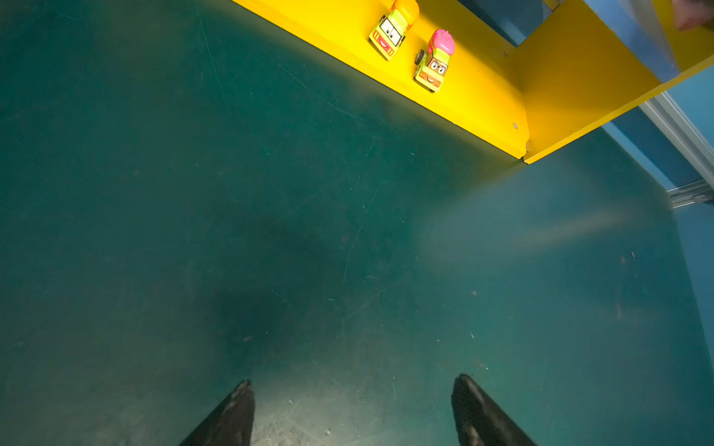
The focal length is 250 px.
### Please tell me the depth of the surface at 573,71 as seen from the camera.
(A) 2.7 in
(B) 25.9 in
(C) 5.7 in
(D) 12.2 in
D

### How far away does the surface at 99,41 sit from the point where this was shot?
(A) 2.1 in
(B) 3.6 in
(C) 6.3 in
C

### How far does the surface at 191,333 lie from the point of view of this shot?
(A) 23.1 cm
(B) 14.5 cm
B

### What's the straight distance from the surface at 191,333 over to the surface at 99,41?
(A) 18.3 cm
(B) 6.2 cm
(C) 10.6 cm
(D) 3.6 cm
A

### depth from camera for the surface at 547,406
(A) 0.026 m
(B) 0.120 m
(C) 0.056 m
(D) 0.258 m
D

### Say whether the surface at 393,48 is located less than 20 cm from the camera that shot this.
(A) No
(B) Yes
A

